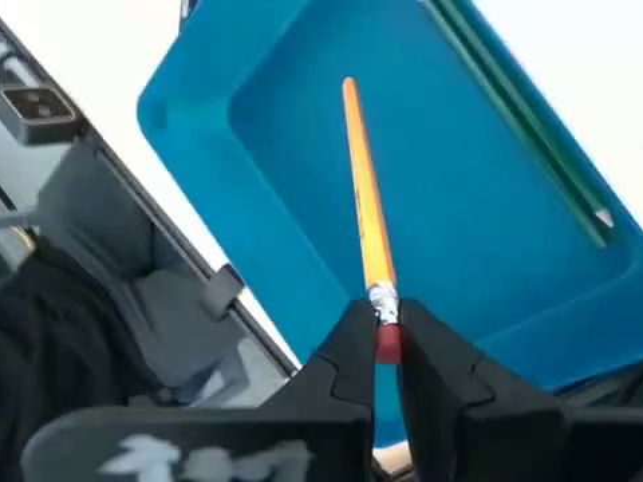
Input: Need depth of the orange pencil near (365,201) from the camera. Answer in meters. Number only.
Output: 0.136
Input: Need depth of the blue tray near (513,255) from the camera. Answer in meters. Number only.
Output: 0.243
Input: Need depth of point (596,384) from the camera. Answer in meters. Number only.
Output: 0.229
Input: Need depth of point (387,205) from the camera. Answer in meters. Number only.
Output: 0.277
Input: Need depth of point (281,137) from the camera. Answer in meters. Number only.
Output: 0.303
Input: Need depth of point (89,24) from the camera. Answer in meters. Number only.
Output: 0.378
